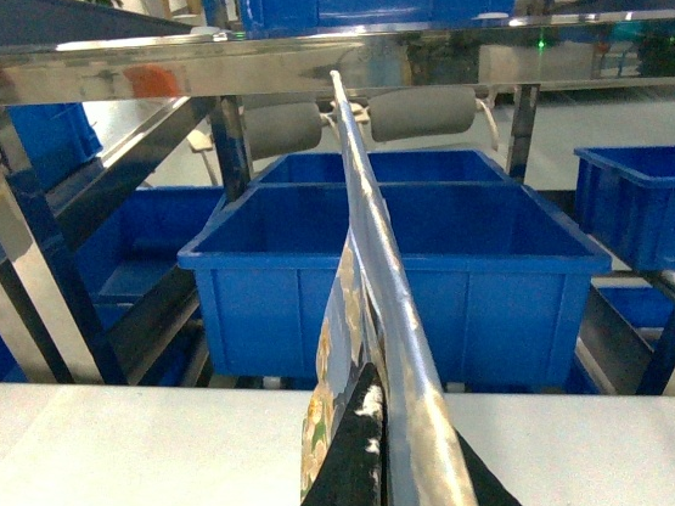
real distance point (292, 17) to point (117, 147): 35.6 cm
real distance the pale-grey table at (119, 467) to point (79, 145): 50.2 cm
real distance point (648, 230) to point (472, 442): 61.6 cm
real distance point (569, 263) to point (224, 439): 39.7 cm
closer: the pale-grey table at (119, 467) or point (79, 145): the pale-grey table at (119, 467)
